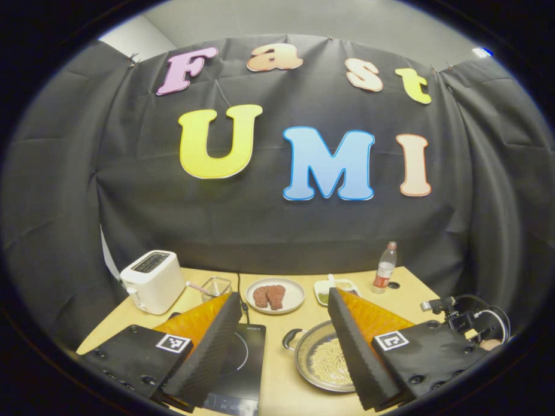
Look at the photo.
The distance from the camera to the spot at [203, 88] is 65.9 cm.
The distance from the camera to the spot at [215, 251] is 80.8 cm.
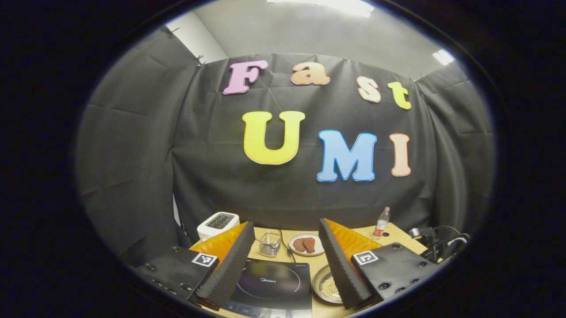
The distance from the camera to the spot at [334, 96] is 77.3 cm.
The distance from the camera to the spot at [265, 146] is 80.5 cm.
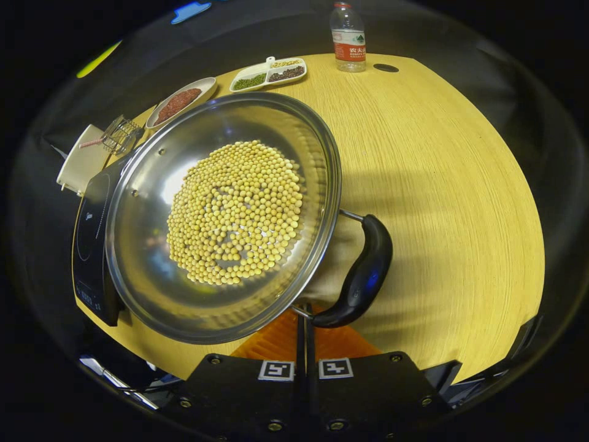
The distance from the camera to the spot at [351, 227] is 17.4 cm.
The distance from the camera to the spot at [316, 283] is 16.5 cm.
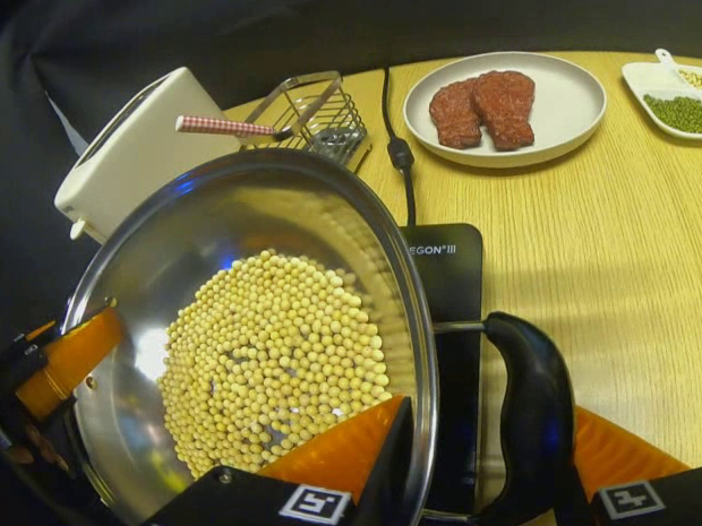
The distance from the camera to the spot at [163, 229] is 22.9 cm.
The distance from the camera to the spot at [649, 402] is 14.2 cm.
